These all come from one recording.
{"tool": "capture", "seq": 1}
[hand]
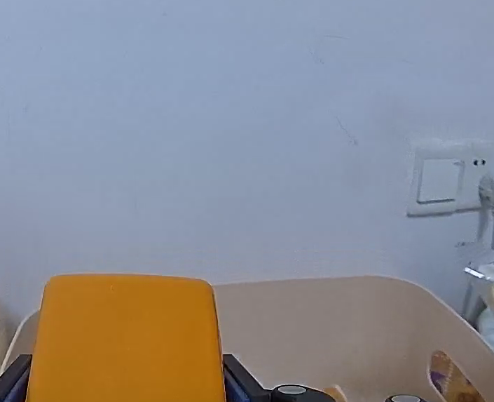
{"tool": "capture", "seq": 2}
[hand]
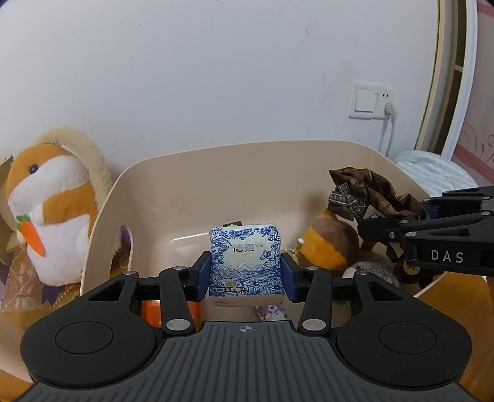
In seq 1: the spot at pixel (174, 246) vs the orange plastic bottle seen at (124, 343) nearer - the orange plastic bottle seen at (124, 343)
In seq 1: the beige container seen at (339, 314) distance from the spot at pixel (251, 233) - 16.3 cm
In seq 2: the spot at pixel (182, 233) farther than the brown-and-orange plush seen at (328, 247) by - 8.2 cm
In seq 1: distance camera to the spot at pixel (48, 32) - 39.7 cm
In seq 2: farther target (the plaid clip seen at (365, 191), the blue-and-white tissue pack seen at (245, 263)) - the plaid clip
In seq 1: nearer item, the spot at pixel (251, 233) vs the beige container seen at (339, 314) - the beige container seen at (339, 314)
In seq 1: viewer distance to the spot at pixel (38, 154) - 42.5 cm
